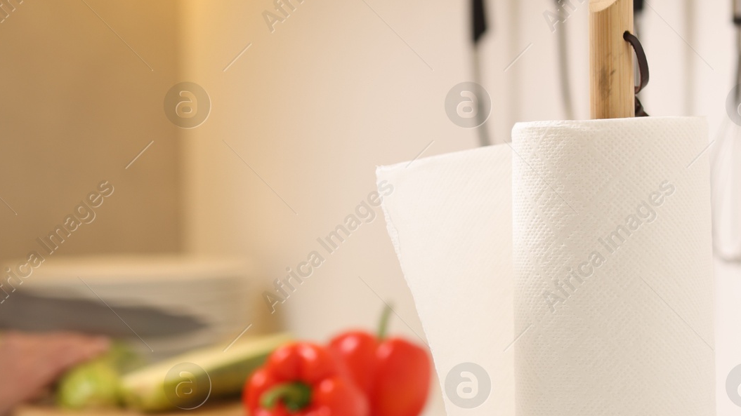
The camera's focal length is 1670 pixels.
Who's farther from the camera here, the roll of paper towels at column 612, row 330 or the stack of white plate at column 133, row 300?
the stack of white plate
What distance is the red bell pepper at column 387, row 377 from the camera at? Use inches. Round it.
about 55 in
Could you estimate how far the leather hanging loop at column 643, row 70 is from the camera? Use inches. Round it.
about 36 in
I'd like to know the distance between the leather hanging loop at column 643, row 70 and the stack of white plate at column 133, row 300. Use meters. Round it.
about 0.88 m
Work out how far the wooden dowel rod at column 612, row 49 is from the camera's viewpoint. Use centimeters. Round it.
about 91 cm
